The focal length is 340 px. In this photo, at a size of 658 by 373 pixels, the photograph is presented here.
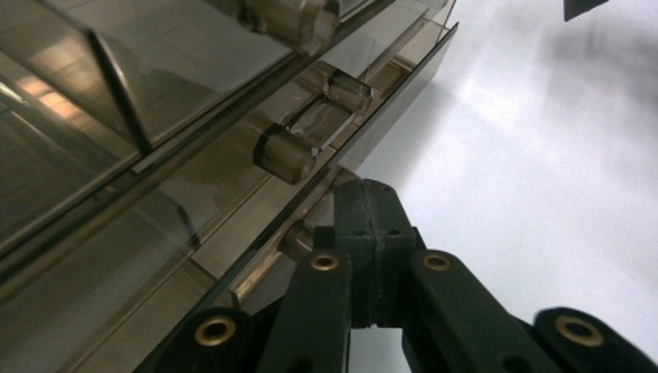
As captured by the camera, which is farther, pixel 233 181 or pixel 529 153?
pixel 529 153

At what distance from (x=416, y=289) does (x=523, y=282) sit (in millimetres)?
94

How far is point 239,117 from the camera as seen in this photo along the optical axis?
6.1cm

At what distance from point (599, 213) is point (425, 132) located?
0.285ft

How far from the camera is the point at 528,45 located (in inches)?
8.77

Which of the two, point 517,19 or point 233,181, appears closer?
point 233,181

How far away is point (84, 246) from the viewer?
0.04 m

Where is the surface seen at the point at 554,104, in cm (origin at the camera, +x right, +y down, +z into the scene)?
(12.9, -4.7, 19.2)

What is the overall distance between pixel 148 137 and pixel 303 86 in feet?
0.13

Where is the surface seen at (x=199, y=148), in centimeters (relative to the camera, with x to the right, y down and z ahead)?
(-2.1, -0.6, 5.5)

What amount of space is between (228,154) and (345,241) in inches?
1.11

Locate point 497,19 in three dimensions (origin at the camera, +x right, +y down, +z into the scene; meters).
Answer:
(0.118, -0.117, 0.234)

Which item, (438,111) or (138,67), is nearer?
(138,67)

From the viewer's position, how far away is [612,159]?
6.89 inches

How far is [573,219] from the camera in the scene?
14.8 cm

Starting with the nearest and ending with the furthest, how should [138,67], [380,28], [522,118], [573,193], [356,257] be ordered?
[138,67]
[356,257]
[380,28]
[573,193]
[522,118]

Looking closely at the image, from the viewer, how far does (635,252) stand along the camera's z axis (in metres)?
0.14

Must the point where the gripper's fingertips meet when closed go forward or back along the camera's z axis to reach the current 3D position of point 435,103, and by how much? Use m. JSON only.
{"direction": "forward", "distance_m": 0.060}

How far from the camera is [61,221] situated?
0.135 feet

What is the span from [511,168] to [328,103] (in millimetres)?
115

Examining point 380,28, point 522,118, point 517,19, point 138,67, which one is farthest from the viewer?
point 517,19

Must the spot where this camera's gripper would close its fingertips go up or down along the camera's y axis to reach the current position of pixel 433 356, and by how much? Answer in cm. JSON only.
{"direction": "down", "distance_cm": 2.1}

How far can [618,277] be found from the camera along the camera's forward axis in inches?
5.34

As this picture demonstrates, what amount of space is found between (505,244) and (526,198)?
30 millimetres

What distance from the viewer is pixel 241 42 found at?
0.05 m

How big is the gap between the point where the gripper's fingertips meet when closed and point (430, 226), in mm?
37

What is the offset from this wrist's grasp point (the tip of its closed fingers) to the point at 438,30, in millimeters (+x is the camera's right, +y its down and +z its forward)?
(41, -80, 42)
